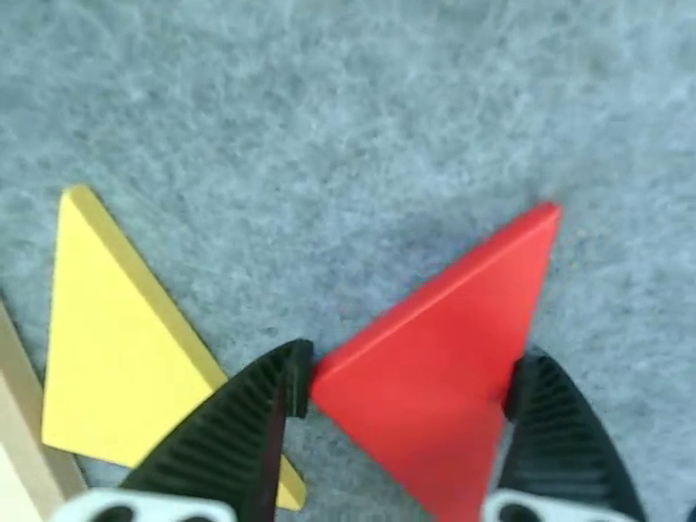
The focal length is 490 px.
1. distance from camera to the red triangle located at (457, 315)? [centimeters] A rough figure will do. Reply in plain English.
Seen from the camera, the red triangle located at (457, 315) lies at a depth of 10 centimeters.
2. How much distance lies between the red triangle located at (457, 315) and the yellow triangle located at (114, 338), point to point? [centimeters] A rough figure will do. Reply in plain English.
The Euclidean distance from the red triangle located at (457, 315) to the yellow triangle located at (114, 338) measures 8 centimeters.
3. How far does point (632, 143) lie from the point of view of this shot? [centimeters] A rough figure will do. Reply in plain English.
From the lens, point (632, 143) is about 10 centimeters away.
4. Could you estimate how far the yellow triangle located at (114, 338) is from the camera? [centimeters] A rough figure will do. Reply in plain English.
The camera sees the yellow triangle located at (114, 338) at a depth of 11 centimeters.
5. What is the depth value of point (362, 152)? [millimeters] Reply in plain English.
Relative to the camera, point (362, 152) sits at a depth of 100 millimeters.
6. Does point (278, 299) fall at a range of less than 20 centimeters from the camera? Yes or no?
Yes
